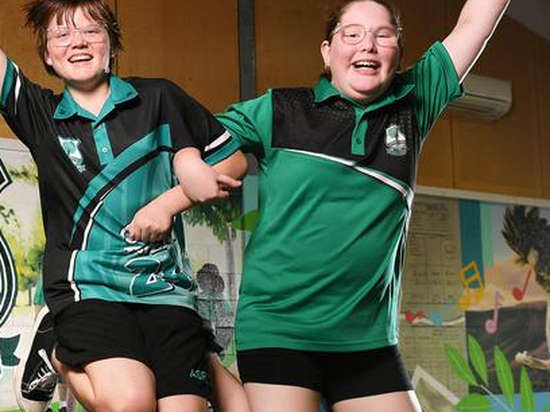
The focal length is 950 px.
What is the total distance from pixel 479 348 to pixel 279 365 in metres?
5.58

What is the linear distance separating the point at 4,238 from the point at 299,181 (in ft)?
11.1

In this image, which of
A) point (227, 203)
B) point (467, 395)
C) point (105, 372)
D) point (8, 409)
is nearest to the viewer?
point (105, 372)

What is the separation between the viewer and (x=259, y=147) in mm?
2373

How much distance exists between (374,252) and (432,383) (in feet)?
16.9

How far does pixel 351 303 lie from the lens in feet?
7.51

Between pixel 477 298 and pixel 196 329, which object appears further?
pixel 477 298

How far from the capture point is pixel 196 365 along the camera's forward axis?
222 centimetres

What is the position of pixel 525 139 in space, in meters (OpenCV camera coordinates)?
(2.19, -0.58, 8.44)

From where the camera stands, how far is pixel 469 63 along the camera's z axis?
244 centimetres

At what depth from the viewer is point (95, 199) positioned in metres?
2.14

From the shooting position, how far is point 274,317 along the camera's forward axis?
2.32 m

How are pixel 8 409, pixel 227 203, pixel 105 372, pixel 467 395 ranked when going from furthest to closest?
pixel 467 395 → pixel 227 203 → pixel 8 409 → pixel 105 372

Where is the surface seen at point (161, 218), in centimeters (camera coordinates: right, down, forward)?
(-24, 3, 203)

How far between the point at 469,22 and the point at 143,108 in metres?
0.85

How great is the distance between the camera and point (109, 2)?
5.90 meters

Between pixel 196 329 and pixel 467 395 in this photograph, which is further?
pixel 467 395

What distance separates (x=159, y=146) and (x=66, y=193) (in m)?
0.25

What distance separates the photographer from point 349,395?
238cm

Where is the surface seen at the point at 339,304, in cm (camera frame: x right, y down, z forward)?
(15, 24, 229)

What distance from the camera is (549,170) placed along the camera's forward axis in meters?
8.60

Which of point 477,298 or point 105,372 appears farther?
point 477,298

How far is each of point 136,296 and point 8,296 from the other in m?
3.34
